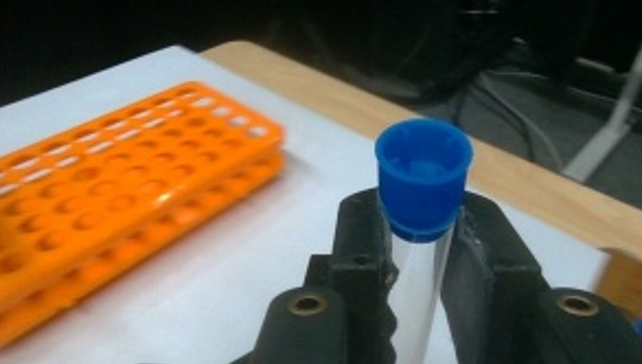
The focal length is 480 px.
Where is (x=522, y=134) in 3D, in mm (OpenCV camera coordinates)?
(699, -164, 1599)

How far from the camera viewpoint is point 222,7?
1505mm

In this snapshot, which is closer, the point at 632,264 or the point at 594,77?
the point at 632,264

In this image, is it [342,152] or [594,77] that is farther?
[594,77]

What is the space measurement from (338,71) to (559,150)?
79.1 cm

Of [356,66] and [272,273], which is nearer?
[272,273]

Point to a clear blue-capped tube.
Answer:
(419, 240)

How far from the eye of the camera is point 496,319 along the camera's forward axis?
0.072 meters

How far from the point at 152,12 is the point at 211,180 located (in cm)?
113.0

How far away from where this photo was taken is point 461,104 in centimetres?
175.9

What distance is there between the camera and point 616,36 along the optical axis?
179.5 cm

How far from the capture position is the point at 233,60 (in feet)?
2.061

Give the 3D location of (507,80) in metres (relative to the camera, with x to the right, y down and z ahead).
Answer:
(0.762, -0.416, 1.899)

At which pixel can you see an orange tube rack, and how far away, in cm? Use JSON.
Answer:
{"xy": [90, 207], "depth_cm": 31.5}

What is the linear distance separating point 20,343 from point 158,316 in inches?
3.06

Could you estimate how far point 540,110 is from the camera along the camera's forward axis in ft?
5.615

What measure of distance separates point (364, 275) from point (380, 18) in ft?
5.140

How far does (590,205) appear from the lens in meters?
0.403

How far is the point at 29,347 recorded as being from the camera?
292 millimetres
